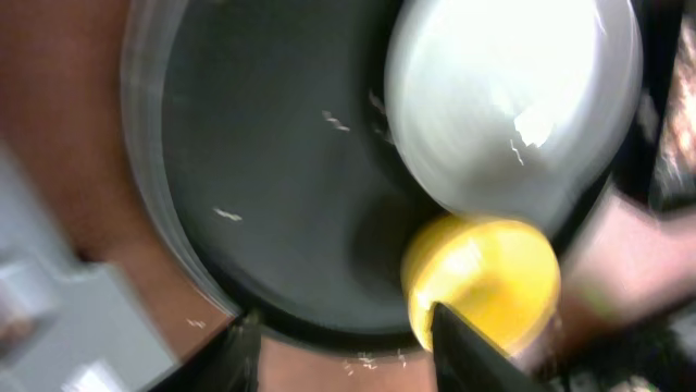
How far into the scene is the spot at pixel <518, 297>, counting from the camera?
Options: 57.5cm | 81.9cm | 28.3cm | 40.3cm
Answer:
28.3cm
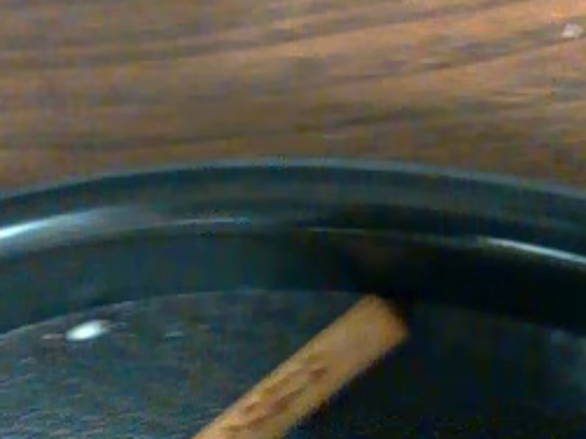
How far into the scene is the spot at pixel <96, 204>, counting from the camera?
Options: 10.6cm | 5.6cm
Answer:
10.6cm
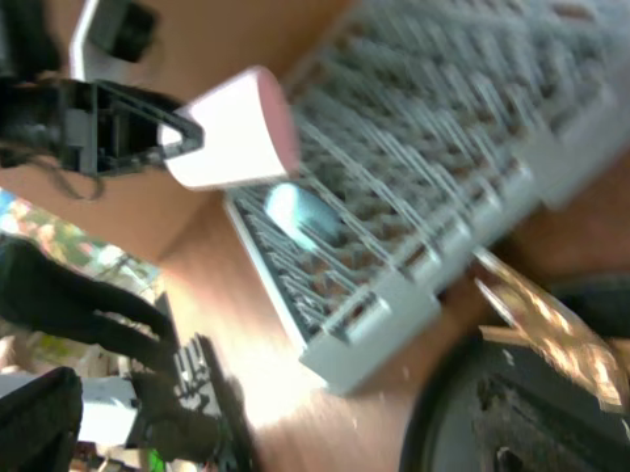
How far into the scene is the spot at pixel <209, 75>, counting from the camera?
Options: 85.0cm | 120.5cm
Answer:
85.0cm
